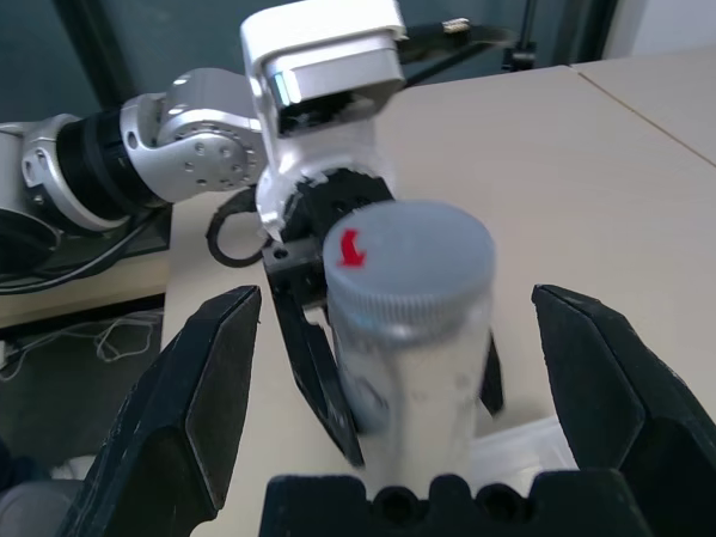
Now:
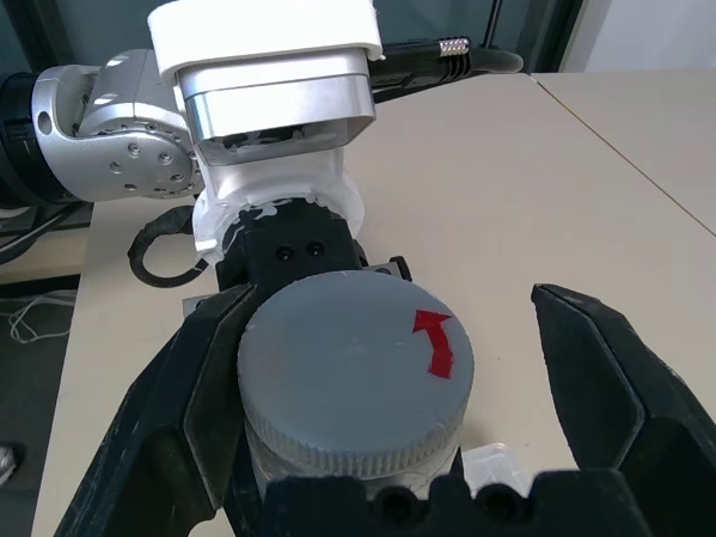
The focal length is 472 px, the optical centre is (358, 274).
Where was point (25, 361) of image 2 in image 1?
[111, 378]
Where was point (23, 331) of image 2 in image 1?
[107, 351]
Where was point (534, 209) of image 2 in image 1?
[580, 192]
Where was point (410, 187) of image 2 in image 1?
[454, 181]
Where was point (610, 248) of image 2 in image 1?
[661, 223]
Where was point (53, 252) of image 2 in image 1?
[130, 277]
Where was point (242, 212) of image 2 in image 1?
[298, 184]
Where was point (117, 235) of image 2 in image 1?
[189, 244]
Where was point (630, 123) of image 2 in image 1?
[679, 100]
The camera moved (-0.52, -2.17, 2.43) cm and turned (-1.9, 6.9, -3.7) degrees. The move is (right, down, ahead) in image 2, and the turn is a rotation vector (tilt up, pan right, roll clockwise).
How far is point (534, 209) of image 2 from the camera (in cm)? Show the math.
In image 1: (580, 192)
Lens distortion: small
Without the rotation = (580, 192) rotated by (1.9, -6.9, 3.7) degrees = (520, 192)
Disparity in y = 192 − 209 = -17 px
Pixels from centre = 192 − 274 = -82 px
Depth = (focal length × move down − pixels from centre × move ahead) / disparity = (472 × (-2.17) − (-82) × 2.43) / (-17) = (-1024.24 − (-199.26)) / (-17) = -824.98 / (-17) = 48.5 cm
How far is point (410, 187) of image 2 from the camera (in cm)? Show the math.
In image 1: (454, 181)
Lens distortion: small
Without the rotation = (454, 181) rotated by (1.9, -6.9, 3.7) degrees = (403, 171)
Disparity in y = 171 − 187 = -16 px
Pixels from centre = 171 − 274 = -103 px
Depth = (focal length × move down − pixels from centre × move ahead) / disparity = (472 × (-2.17) − (-103) × 2.43) / (-16) = (-1024.24 − (-250.29)) / (-16) = -773.95 / (-16) = 48.4 cm
